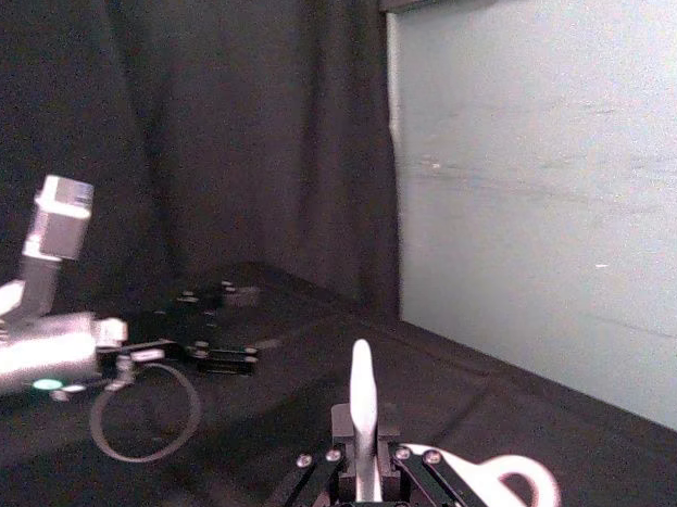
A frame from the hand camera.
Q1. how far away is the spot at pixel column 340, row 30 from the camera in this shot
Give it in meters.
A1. 0.832m.

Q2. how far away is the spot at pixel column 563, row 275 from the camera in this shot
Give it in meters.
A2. 0.737m.

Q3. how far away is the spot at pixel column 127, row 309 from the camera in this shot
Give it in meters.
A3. 0.725m.

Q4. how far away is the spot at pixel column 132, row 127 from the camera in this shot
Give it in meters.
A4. 0.723m.

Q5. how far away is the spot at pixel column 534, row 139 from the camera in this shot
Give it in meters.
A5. 0.718m.

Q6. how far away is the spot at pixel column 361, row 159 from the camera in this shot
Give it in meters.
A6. 0.910m.

